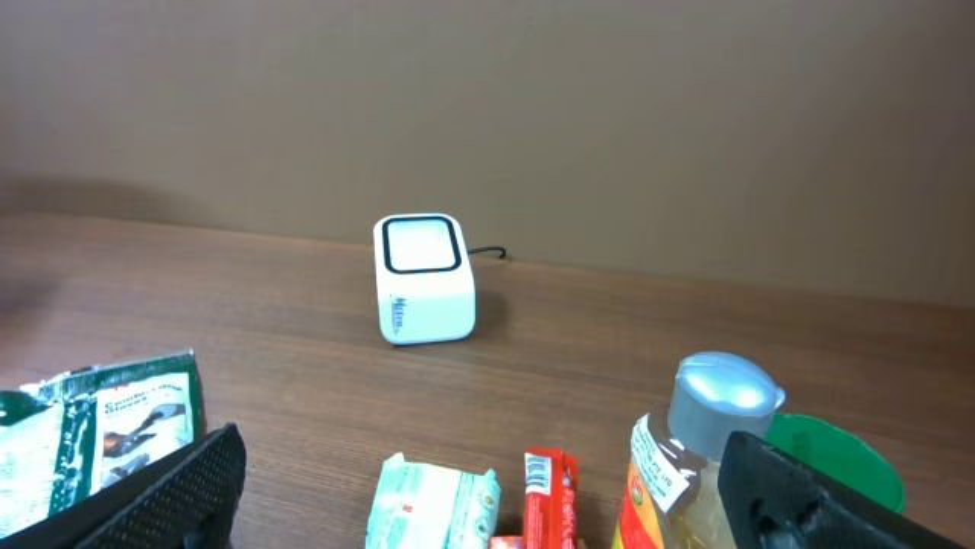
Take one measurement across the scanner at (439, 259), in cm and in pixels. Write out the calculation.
Real span ~ 13.4 cm
Edge pixels: (436, 214), (446, 341)
Span in the image = sqrt((446 - 436)**2 + (341 - 214)**2) = 127 px
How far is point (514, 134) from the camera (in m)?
0.579
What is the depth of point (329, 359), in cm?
44.1
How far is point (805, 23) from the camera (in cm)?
47.3
